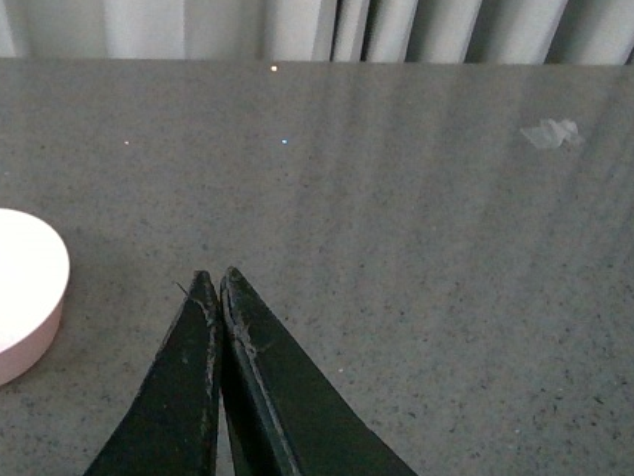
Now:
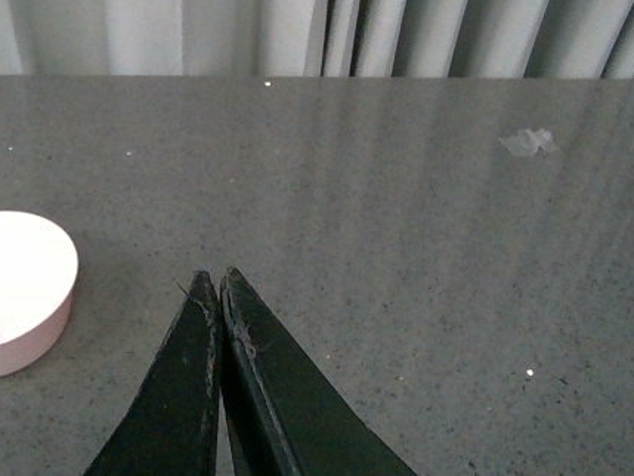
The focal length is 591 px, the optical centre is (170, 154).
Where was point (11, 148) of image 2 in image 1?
[1, 137]
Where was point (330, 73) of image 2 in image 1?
[340, 57]
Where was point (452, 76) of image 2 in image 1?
[469, 61]
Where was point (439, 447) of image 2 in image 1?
[464, 474]
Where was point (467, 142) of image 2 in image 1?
[486, 133]
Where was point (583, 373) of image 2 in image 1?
[619, 391]
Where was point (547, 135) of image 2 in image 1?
[572, 126]
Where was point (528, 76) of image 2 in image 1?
[549, 62]
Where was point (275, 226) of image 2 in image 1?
[283, 224]
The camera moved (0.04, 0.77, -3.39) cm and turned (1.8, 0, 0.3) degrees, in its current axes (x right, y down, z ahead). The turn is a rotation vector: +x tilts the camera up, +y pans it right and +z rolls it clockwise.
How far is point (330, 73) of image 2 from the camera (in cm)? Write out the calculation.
In image 1: (340, 57)
Lens distortion: small
Corrected for the turn = (340, 57) rotated by (-1.8, 0, -0.3) degrees = (339, 75)
Disparity in x = 339 - 330 = 9 px, too small to triangulate
Estimated depth: about 70.6 cm
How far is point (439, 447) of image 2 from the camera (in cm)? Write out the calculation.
In image 1: (464, 474)
Lens distortion: small
Corrected for the turn = (464, 474) rotated by (-1.8, 0, -0.3) degrees = (471, 497)
Disparity in y = 497 - 447 = 50 px
Pixels from centre = 497 - 154 = 343 px
Depth = (focal length * move down - pixels from centre * move ahead) / disparity = (591 * 0.77 - 343 * (-3.39)) / 50 = (455.07 - (-1162.77)) / 50 = 1617.84 / 50 = 32.4 cm
